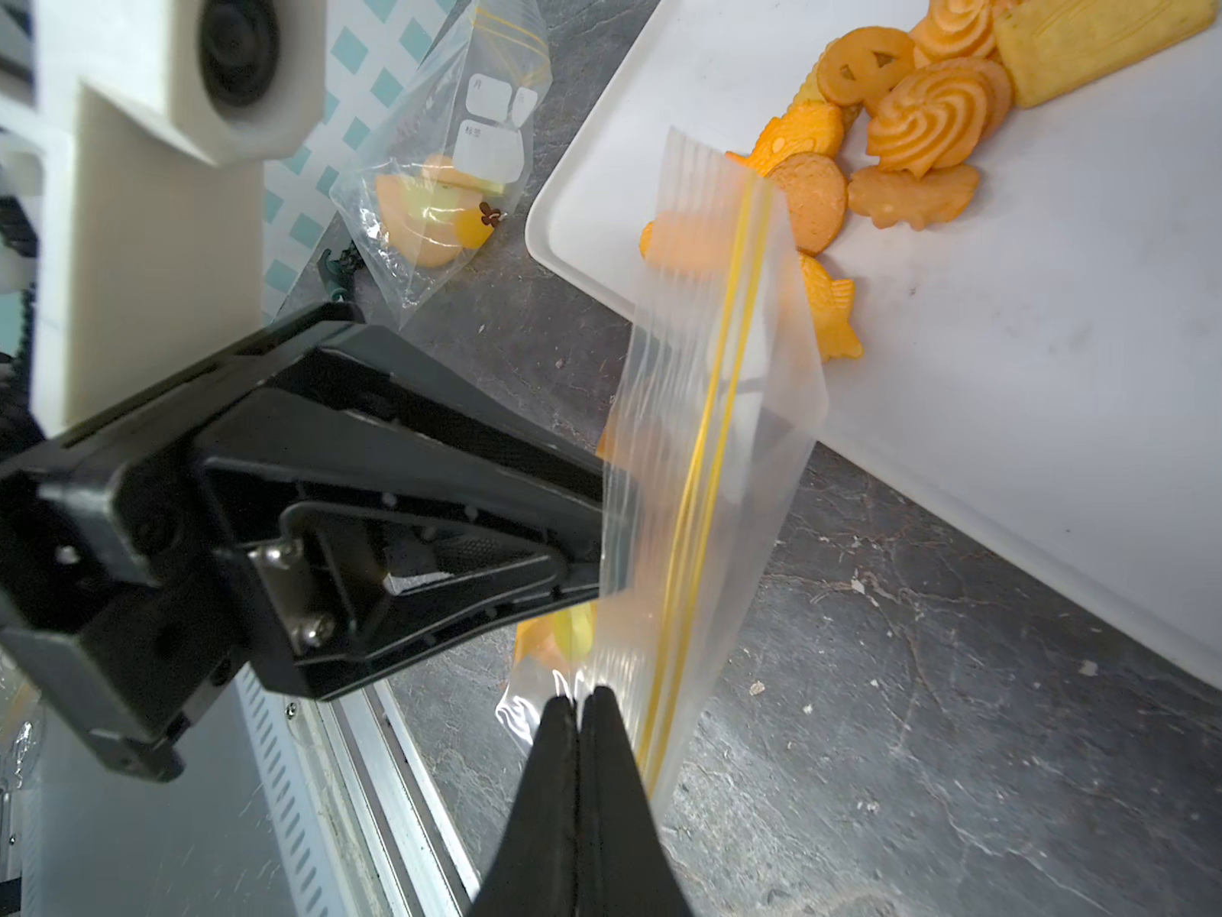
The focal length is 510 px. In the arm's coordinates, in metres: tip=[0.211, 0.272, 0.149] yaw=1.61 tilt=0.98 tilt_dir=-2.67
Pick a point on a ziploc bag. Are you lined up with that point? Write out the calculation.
Ziploc bag: pixel (429, 186)
Where the gripper would land, going straight down: (764, 702)
Gap right in the image ≈ -0.151 m
Gap up in the image ≈ 0.274 m
Image right, in the arm's axes = (cos(yaw), sin(yaw)) = (cos(1.61), sin(1.61)) = (-0.039, 0.999)
Image up, in the arm's axes = (-sin(yaw), cos(yaw)) = (-0.999, -0.039)
Move = gap right × image right + gap up × image up = -0.151 × (-0.039, 0.999) + 0.274 × (-0.999, -0.039) = (-0.268, -0.162) m
Goal = tip + move = (0.211, 0.272) + (-0.268, -0.162) = (-0.057, 0.110) m
Length of the move = √((-0.268)² + (-0.162)²) = 0.313 m
Lined up (within 0.02 m)? 0.313 ≥ 0.02, so no
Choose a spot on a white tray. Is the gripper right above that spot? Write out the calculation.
White tray: pixel (1081, 390)
Where the gripper would land, going straight down: (764, 702)
Gap right in the image ≈ 0.120 m
Gap up in the image ≈ 0.094 m
Image right, in the arm's axes = (cos(yaw), sin(yaw)) = (cos(1.61), sin(1.61)) = (-0.039, 0.999)
Image up, in the arm's axes = (-sin(yaw), cos(yaw)) = (-0.999, -0.039)
Move = gap right × image right + gap up × image up = 0.120 × (-0.039, 0.999) + 0.094 × (-0.999, -0.039) = (-0.099, 0.116) m
Goal = tip + move = (0.211, 0.272) + (-0.099, 0.116) = (0.112, 0.388) m
Length of the move = √((-0.099)² + 0.116²) = 0.153 m
Lined up (within 0.02 m)? 0.153 ≥ 0.02, so no
